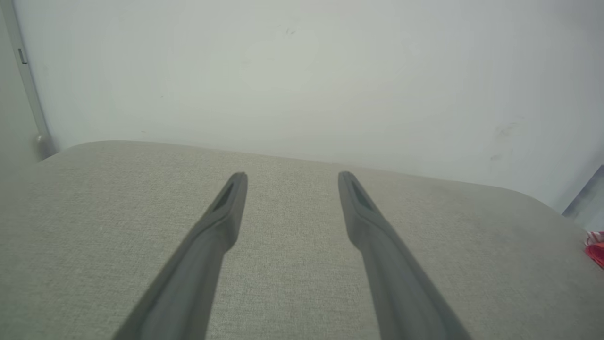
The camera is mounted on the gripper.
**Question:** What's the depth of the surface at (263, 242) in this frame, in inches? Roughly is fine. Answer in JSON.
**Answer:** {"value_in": 11}

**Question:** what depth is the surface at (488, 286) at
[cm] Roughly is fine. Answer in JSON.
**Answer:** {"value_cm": 27}

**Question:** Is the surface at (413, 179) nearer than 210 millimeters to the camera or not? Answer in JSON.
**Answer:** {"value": false}

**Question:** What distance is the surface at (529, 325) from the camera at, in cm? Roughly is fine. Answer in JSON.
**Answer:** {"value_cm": 23}

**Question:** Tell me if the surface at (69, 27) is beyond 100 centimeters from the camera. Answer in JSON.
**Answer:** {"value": false}

